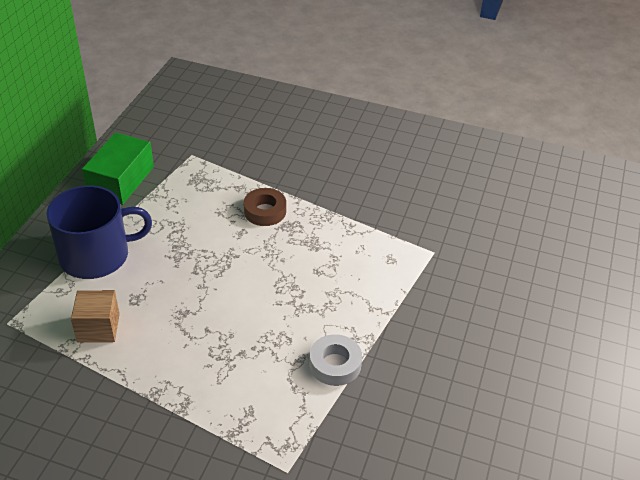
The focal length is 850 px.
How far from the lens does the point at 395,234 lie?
1188 millimetres

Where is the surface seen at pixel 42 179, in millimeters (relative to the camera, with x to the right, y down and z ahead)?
(-510, -111, 1560)

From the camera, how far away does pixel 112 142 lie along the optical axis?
1.236 m

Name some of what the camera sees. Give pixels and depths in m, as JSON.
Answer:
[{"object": "cube", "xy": [95, 316], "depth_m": 1.004}, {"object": "block", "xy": [120, 165], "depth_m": 1.200}]

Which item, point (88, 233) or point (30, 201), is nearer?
point (88, 233)

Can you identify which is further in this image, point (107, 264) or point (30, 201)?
point (30, 201)

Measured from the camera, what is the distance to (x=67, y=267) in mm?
1103

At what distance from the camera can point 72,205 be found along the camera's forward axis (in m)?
1.125

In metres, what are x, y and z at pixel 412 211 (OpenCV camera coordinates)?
(0.133, -0.041, 1.223)

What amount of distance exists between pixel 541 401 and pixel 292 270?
35.8cm

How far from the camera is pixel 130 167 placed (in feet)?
3.949

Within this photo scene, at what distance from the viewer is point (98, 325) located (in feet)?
3.318

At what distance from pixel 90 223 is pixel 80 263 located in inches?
3.49

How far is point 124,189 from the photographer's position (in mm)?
1205

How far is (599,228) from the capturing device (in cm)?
121.0

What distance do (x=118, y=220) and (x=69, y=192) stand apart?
8.3cm

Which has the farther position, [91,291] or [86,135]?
[86,135]

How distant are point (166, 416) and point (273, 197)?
1.225 ft
